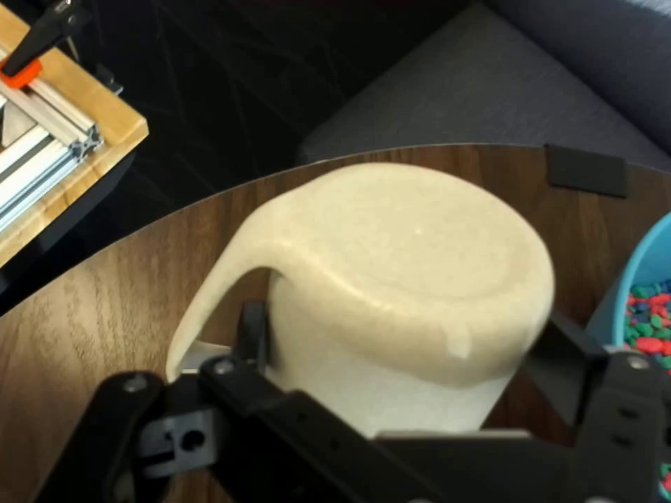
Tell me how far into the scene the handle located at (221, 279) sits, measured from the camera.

approximately 13.5 cm

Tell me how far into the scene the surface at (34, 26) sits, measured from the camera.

approximately 44.9 cm

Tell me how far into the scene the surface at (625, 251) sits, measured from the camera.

approximately 29.9 cm

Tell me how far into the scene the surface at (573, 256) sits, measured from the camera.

approximately 29.1 cm

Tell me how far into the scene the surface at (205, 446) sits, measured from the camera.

approximately 11.5 cm

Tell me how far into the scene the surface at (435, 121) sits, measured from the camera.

approximately 107.8 cm

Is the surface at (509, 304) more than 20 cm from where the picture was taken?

no

